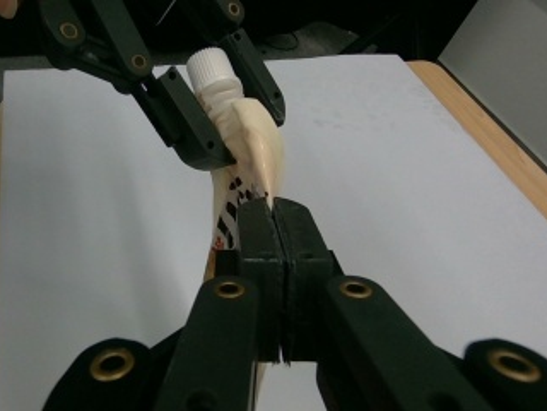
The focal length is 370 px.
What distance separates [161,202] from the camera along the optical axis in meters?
0.315

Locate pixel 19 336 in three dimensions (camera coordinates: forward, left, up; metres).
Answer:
(0.228, 0.168, -0.087)

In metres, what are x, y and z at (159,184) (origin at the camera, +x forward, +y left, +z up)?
(0.326, 0.103, 0.019)

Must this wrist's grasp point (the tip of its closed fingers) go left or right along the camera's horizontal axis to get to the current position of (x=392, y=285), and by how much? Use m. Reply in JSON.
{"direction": "right", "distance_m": 0.099}

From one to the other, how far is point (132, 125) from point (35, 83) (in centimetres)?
12.3

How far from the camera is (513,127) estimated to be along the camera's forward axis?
145.2 cm

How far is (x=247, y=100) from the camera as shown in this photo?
0.114 m

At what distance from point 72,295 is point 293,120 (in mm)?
282

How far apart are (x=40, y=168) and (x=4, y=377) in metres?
0.174

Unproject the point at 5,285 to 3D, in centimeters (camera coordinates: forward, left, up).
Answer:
(24.5, 19.1, -5.7)

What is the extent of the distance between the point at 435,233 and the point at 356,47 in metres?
1.092

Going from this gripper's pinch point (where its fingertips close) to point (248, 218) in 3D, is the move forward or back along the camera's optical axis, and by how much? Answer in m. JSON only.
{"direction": "back", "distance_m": 0.017}

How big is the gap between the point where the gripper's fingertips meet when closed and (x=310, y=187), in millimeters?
254

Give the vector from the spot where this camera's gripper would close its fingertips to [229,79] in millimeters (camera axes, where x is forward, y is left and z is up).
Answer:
(8, 12, 50)

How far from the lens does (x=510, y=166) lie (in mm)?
474

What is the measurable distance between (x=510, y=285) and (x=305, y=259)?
334mm

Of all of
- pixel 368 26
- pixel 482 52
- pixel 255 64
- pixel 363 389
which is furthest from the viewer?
pixel 482 52

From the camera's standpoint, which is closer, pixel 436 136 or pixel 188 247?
pixel 188 247

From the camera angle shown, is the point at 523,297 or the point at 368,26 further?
the point at 368,26

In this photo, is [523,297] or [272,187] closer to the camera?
[272,187]

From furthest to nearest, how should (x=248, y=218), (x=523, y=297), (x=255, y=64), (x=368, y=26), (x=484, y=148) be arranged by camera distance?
1. (x=368, y=26)
2. (x=484, y=148)
3. (x=523, y=297)
4. (x=255, y=64)
5. (x=248, y=218)

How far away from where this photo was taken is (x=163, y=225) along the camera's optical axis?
30.2cm

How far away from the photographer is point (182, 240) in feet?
0.977

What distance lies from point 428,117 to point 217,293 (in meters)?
0.463

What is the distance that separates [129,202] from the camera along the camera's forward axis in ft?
1.010

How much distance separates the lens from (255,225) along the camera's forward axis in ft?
0.303

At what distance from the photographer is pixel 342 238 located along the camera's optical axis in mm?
334
